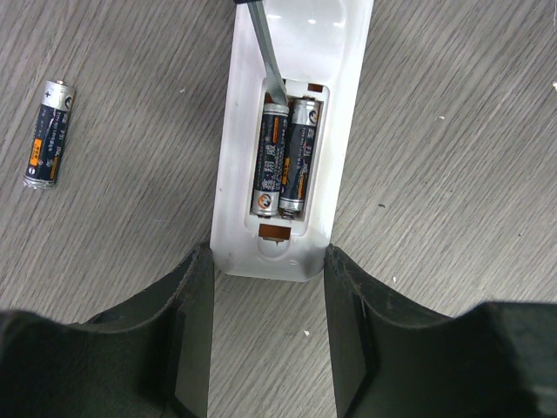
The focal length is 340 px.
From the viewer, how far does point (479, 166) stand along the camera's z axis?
15.4cm

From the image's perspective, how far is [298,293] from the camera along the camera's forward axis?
160 mm

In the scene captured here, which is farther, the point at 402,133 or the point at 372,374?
the point at 402,133

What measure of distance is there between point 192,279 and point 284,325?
7.6cm

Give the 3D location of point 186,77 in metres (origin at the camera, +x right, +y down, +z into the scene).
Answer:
(-0.037, -0.053, 0.136)

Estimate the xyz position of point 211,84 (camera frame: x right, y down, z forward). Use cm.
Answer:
(-2.7, -5.1, 13.8)

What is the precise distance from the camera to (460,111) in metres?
0.148

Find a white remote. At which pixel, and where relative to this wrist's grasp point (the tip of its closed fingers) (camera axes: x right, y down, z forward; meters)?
(287, 43), offset (0.006, -0.077, -0.030)

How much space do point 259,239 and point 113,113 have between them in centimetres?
7.8

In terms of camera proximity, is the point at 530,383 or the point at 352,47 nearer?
the point at 530,383

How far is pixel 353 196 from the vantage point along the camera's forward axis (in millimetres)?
152

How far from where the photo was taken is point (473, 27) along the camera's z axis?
0.464ft

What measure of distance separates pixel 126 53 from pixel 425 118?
126 mm

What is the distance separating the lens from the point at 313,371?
0.169 metres

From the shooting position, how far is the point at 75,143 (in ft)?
0.453

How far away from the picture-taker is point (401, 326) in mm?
56

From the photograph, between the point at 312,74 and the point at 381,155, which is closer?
the point at 312,74

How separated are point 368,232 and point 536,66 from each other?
0.102 metres
